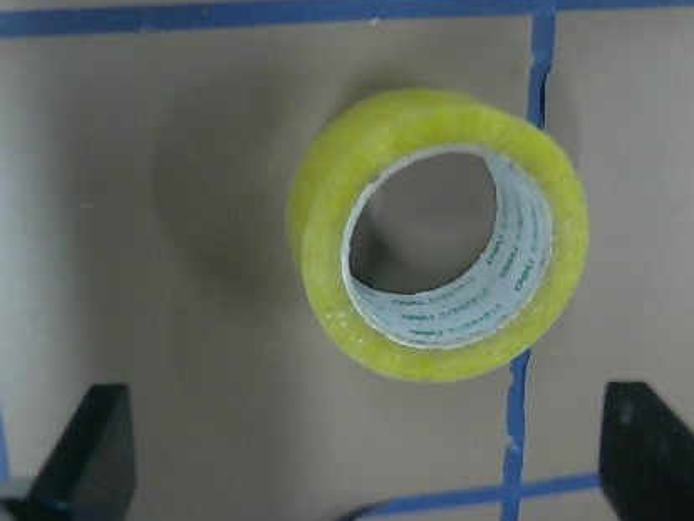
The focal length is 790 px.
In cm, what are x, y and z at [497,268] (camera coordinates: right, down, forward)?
(6.4, 0.3, 33.7)

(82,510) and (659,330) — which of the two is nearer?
(82,510)

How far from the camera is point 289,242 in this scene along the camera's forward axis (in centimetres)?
33.1

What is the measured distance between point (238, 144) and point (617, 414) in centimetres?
20.9

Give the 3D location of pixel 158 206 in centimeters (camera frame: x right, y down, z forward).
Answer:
(-7.7, -2.2, 31.6)

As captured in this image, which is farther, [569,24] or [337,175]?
[569,24]

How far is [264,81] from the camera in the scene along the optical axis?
0.307 meters

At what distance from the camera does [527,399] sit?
1.262 feet

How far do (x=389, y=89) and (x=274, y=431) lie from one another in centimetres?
16.3

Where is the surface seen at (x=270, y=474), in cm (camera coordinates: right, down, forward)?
(-3.6, 10.0, 37.1)

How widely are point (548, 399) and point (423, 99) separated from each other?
0.171 m

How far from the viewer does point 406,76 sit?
31.8cm

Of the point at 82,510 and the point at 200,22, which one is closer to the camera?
the point at 82,510

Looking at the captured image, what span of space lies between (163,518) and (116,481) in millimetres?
252

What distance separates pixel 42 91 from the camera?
0.291 meters

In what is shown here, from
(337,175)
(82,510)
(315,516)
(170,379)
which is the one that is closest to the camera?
(82,510)

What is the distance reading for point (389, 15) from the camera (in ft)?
1.010

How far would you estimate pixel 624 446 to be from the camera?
139mm

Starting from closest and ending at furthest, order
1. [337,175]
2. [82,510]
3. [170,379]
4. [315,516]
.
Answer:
[82,510], [337,175], [170,379], [315,516]

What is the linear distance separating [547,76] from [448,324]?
11.2 cm

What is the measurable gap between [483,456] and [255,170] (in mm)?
183

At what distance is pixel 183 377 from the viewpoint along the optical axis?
0.345 metres

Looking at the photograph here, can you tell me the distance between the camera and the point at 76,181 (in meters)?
0.306
